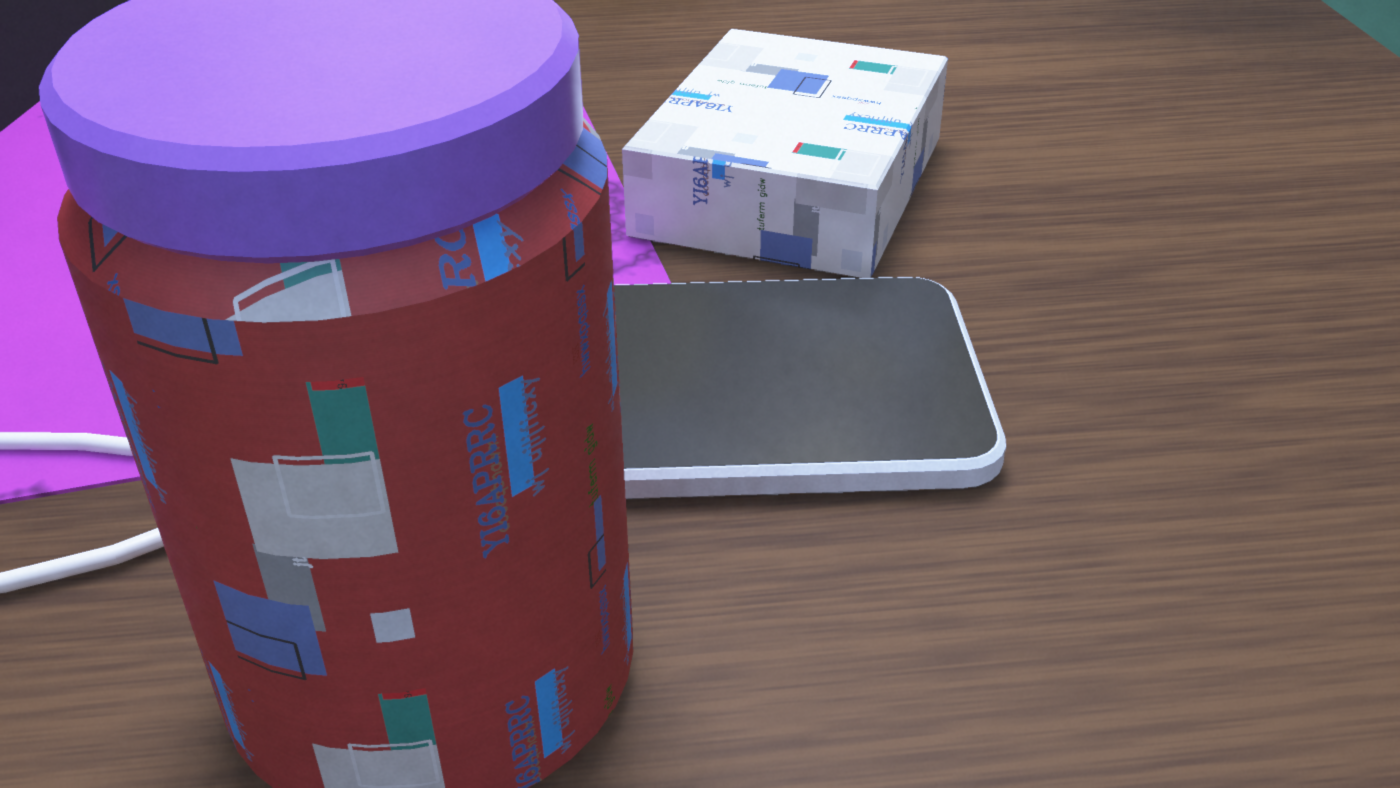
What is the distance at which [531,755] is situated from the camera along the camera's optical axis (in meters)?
0.213

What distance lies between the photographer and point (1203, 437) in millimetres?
299

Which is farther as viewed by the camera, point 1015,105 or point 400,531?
point 1015,105

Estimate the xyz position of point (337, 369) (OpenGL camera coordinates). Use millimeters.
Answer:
(-44, 3, -159)

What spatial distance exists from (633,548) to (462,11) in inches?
4.97

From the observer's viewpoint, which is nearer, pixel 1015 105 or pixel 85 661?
pixel 85 661

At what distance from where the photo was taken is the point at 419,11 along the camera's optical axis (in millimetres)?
178

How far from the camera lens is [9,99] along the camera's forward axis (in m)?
0.432

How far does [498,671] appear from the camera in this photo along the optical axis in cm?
19.8

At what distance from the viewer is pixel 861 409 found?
29.3 cm

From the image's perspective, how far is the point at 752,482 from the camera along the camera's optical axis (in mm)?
278

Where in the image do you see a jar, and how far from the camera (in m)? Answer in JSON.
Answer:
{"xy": [363, 369], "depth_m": 0.159}

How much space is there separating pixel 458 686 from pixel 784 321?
0.150m

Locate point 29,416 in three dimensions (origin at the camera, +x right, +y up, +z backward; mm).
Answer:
(-156, -5, -306)

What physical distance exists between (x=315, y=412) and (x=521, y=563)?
1.63 inches

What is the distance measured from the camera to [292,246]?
0.151 m

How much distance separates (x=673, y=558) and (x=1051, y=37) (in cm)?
30.8

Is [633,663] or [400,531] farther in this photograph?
[633,663]
